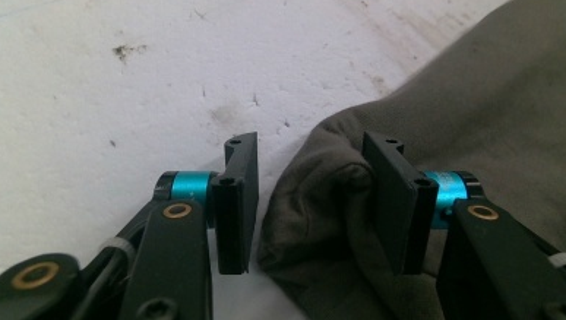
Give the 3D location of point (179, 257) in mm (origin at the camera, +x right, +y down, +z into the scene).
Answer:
(-18, 17, 56)

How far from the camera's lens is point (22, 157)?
0.100m

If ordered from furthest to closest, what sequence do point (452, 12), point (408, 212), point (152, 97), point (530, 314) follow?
point (452, 12) > point (152, 97) > point (408, 212) > point (530, 314)

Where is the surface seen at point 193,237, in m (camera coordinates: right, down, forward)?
(-0.017, 0.015, 0.061)

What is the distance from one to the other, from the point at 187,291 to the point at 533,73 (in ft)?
0.648

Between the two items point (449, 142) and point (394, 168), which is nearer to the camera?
point (394, 168)

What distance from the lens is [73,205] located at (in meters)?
0.096

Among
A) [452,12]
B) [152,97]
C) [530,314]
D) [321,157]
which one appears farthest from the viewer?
[452,12]

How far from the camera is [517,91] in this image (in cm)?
15.6

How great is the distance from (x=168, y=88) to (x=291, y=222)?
2.95 inches

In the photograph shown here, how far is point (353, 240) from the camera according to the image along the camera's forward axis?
0.299 feet

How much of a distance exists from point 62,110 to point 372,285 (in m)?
0.118

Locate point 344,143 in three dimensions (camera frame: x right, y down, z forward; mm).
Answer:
(20, -5, 105)

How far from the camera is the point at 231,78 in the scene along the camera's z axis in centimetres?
13.4

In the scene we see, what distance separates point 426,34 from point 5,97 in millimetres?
197

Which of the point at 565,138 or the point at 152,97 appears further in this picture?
the point at 565,138

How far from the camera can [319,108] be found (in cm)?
13.5

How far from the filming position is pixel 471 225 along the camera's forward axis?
0.066 m

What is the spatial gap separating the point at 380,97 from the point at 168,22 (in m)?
0.102

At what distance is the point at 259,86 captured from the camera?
134 mm

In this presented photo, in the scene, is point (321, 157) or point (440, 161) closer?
point (321, 157)

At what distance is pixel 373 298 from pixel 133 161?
0.087 metres

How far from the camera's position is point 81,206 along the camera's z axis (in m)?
0.097
